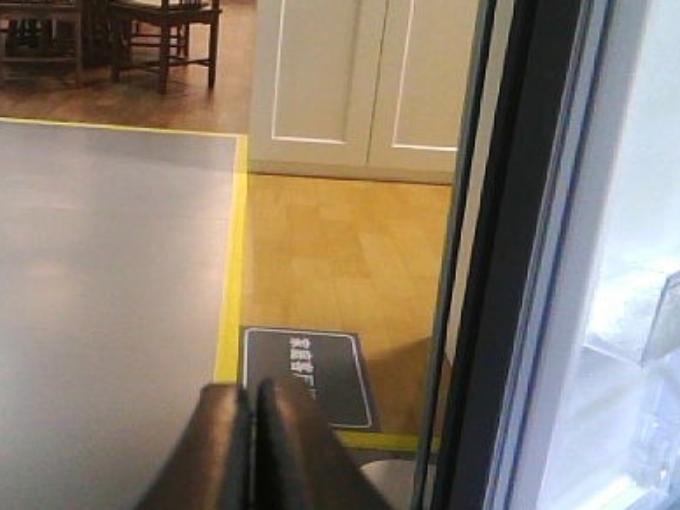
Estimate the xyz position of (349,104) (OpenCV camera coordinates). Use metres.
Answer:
(0.039, -0.624, 3.596)

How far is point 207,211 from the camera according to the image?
9.747 ft

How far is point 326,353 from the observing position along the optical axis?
2130 mm

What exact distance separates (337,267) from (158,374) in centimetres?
84.6

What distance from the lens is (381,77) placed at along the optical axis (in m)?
3.56

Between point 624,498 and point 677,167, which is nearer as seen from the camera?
point 677,167

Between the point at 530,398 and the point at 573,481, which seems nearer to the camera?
the point at 530,398

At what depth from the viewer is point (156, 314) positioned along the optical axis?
87.41 inches

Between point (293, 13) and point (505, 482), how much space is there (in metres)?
2.86

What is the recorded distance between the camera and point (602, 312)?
33.64 inches

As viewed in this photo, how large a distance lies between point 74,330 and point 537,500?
4.933 ft

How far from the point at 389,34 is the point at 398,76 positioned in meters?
0.17

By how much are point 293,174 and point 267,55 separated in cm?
49.6

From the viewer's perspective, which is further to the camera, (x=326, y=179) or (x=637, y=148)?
(x=326, y=179)

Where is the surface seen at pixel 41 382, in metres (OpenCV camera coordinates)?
(-0.656, 0.283, 1.861)

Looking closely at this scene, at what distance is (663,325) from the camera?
82.0 cm

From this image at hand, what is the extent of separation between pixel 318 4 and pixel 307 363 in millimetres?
1847

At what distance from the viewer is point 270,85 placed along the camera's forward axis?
352.7 cm

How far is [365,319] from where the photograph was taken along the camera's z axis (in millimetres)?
2325

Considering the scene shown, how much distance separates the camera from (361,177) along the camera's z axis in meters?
3.56

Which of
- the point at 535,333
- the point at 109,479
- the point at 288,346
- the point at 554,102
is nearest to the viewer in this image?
the point at 554,102

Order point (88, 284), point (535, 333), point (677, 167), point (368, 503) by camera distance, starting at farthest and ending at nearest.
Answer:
point (88, 284) → point (677, 167) → point (535, 333) → point (368, 503)

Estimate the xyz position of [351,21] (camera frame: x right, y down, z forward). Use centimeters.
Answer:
(4.4, -93.2, 347.0)
